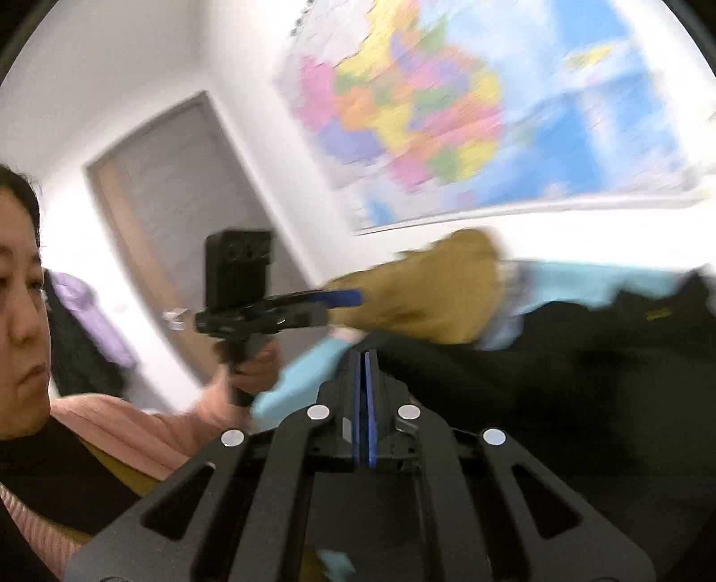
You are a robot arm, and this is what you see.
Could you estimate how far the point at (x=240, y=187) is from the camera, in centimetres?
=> 139.8 centimetres
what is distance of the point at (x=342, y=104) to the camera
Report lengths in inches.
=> 21.1 inches
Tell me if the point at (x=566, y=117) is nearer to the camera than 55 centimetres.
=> yes
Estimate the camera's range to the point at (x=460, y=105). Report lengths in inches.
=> 13.3 inches
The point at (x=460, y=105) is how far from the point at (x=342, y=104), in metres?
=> 0.310 metres
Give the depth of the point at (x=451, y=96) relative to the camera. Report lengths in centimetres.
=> 33.7 centimetres
